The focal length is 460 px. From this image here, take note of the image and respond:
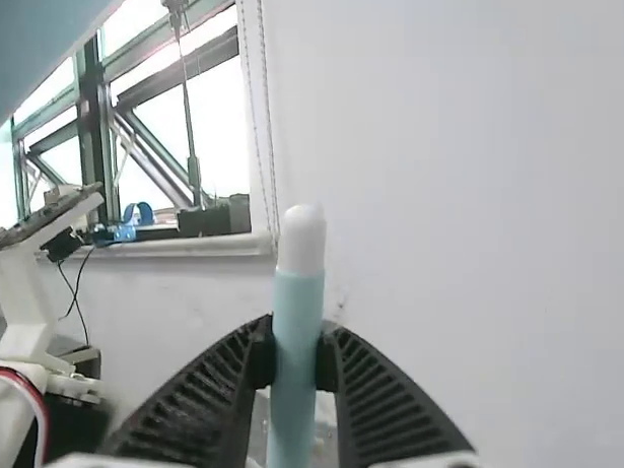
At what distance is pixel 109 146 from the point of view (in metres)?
1.332

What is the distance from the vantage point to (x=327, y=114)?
58.7 cm

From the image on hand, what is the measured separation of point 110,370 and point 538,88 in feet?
3.293

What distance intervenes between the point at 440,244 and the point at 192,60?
74.9 centimetres

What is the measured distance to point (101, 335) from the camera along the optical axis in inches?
41.65

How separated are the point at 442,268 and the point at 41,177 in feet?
5.700

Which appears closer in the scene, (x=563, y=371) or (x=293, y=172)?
(x=563, y=371)

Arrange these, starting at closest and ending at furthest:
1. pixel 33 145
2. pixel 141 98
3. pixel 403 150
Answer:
1. pixel 403 150
2. pixel 141 98
3. pixel 33 145

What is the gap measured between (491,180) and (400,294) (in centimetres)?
16.2

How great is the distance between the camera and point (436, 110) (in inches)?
19.04

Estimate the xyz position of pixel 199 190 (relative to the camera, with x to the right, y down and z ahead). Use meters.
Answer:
(-0.228, -0.088, 0.935)

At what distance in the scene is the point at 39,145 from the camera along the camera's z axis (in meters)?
1.728

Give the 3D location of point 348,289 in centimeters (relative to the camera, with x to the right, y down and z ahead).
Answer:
(4.6, 7.0, 57.0)

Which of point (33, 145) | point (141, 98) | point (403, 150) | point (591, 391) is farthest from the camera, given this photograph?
point (33, 145)

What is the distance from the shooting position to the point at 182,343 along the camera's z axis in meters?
0.828

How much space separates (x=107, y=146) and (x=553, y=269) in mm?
1256

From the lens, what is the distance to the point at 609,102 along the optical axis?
379 mm

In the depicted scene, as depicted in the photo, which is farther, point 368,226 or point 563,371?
point 368,226

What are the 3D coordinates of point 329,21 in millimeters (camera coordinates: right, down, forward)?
(22, -267, 578)

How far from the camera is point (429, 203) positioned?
0.492 meters

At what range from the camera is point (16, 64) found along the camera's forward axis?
1422 mm

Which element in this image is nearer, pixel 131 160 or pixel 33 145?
pixel 131 160

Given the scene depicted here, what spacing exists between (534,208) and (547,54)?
13.9 centimetres
